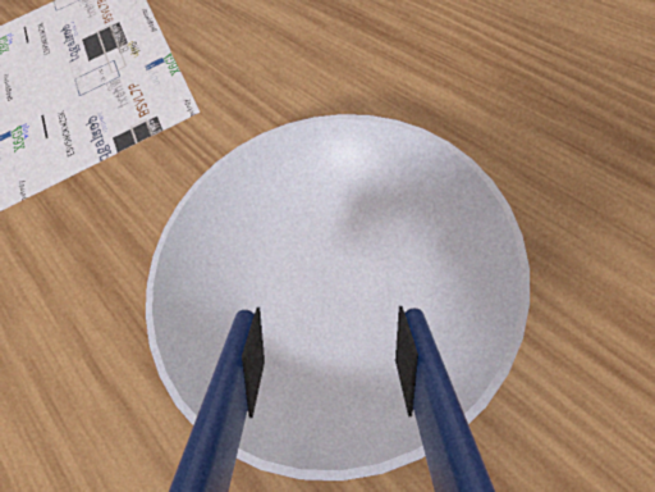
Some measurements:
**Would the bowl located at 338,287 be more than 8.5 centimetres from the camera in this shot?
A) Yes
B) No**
A) Yes

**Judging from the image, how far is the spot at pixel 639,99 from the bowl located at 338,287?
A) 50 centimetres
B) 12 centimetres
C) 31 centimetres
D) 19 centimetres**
D) 19 centimetres

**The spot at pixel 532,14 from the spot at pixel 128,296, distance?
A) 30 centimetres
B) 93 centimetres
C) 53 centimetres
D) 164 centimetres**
A) 30 centimetres

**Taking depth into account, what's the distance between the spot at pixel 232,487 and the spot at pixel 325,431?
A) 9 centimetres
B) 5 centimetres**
B) 5 centimetres

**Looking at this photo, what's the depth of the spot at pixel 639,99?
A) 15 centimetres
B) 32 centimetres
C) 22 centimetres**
C) 22 centimetres

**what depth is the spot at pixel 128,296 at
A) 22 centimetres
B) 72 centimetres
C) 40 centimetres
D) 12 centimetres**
A) 22 centimetres

